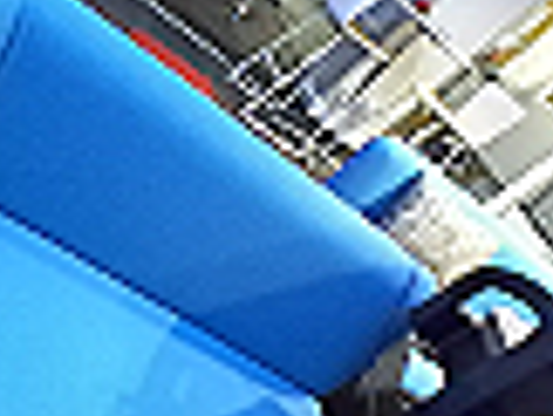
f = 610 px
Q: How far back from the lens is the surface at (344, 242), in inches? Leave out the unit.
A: 41.6
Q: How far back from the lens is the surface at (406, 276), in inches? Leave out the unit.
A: 45.0
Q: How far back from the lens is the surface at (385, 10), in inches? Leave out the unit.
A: 134.4
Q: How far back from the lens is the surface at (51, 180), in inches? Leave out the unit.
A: 34.8
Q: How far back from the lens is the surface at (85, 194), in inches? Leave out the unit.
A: 35.7
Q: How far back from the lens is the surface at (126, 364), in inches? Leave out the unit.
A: 35.2
